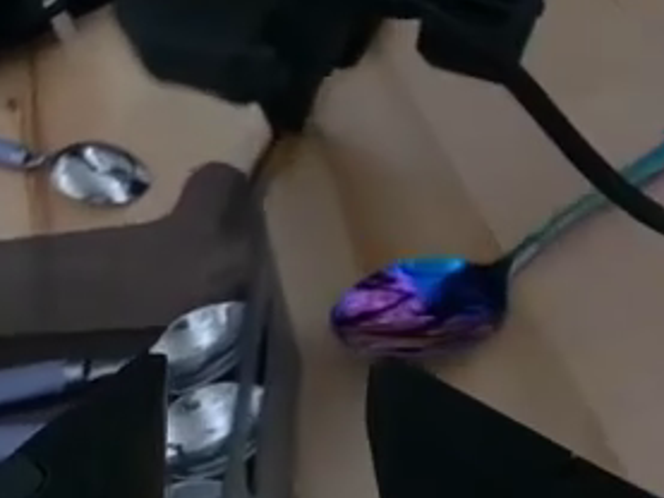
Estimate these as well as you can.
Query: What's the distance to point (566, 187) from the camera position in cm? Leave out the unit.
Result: 30.7
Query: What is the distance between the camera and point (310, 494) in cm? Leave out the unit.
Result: 25.0
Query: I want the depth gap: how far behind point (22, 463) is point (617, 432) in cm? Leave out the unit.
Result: 17.8
